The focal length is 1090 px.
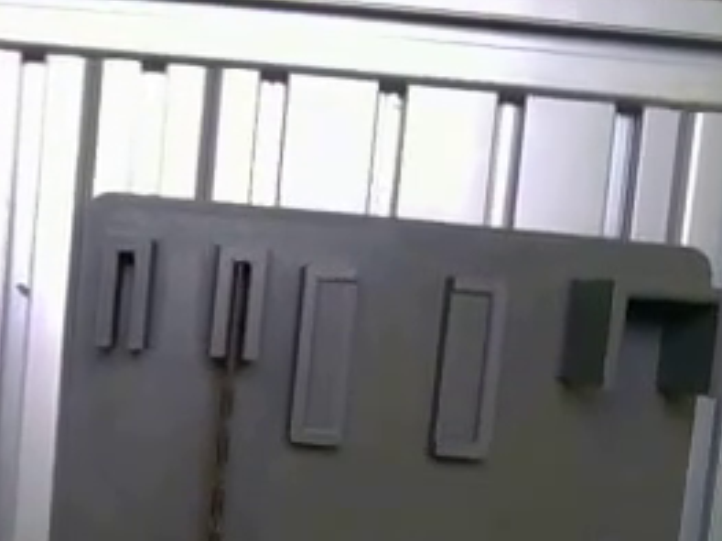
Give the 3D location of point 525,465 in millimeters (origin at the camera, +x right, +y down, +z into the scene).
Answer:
(54, 65, 366)

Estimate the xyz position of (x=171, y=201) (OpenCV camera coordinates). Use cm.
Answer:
(-6.1, -2.2, 35.0)

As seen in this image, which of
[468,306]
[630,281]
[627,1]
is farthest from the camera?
[627,1]

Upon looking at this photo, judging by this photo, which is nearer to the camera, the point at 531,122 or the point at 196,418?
the point at 196,418

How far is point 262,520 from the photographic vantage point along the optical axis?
35.2 cm

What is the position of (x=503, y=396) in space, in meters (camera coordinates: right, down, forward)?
(0.046, 0.042, 0.366)

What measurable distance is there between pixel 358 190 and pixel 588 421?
10.7 centimetres

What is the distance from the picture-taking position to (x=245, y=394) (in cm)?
35.2

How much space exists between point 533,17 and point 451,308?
0.328 feet

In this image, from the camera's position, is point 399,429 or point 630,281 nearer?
point 630,281

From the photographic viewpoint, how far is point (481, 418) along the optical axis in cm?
35.4

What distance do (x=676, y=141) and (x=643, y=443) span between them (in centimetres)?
10.0

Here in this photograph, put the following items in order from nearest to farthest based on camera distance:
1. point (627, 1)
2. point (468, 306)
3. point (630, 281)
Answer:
point (630, 281), point (468, 306), point (627, 1)

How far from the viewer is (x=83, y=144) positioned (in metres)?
0.355

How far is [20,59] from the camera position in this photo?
35.2 cm

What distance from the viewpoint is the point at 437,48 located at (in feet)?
1.225

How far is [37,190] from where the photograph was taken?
35.1cm

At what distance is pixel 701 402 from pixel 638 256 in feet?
0.189

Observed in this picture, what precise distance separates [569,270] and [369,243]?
0.066 metres

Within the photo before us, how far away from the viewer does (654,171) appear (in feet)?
1.260

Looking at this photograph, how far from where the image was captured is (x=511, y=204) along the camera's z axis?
376 mm

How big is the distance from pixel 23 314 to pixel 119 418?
0.158 ft

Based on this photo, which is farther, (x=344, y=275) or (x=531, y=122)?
(x=531, y=122)
